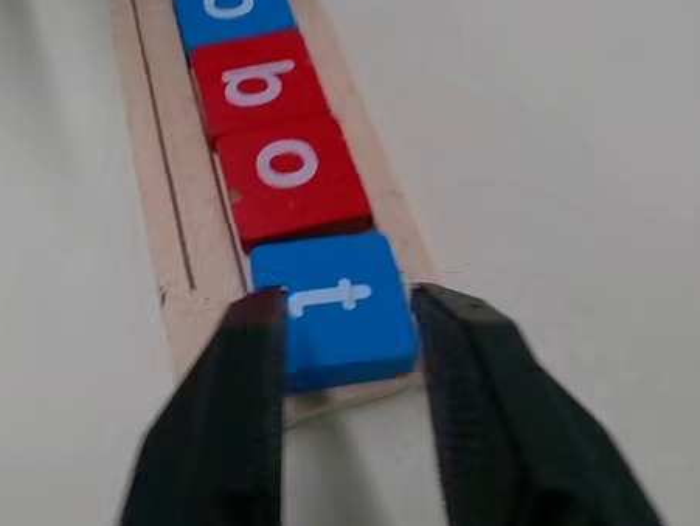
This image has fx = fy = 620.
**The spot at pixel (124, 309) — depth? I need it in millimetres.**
140 mm.

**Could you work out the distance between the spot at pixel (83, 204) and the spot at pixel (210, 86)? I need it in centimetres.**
4.4 cm.

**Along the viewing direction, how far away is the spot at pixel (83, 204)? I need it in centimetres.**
15.0 cm.

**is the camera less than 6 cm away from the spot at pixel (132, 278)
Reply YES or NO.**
NO.

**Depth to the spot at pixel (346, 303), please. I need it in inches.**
4.7 in.

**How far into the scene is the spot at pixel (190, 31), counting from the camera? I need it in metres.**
0.155 m.

